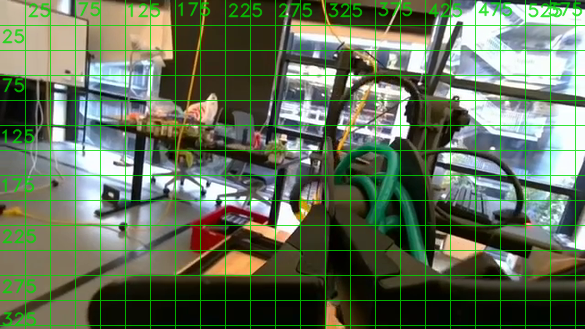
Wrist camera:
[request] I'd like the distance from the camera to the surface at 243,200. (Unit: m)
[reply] 3.25
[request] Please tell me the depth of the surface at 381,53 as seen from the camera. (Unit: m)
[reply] 3.06
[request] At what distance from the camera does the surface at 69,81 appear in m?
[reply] 3.69
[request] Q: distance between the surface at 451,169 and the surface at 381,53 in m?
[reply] 1.43
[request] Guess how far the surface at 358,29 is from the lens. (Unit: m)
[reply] 3.08
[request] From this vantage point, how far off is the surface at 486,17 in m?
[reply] 2.96
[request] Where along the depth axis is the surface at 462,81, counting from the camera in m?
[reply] 3.10
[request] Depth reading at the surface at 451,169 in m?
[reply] 3.12
